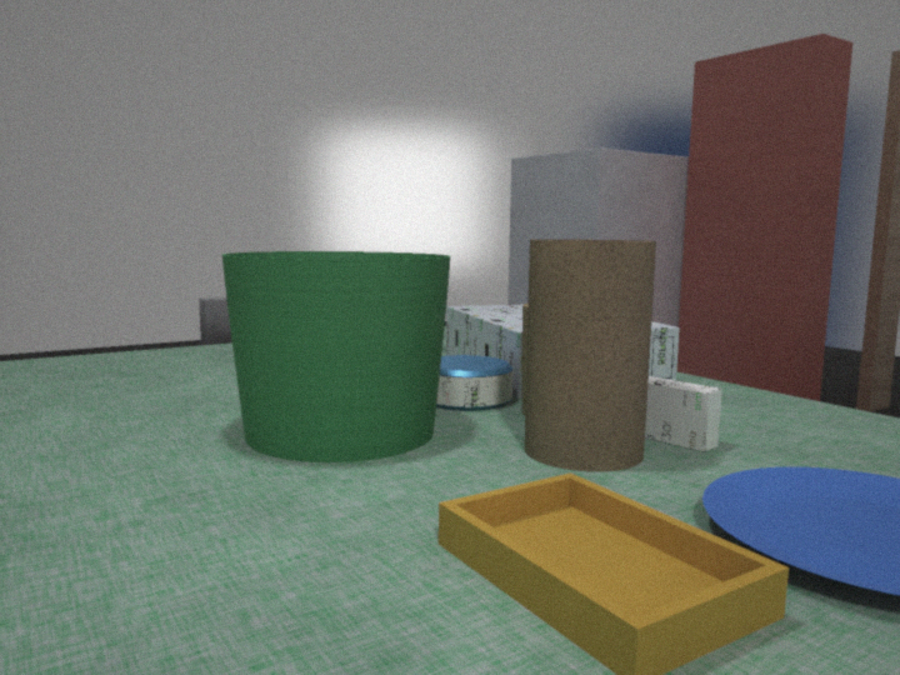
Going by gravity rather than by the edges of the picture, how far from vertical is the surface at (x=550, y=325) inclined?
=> 0°
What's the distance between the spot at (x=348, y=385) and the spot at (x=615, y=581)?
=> 0.22 m
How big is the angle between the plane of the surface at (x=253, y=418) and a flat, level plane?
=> 84°
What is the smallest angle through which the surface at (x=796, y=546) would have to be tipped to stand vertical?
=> 90°
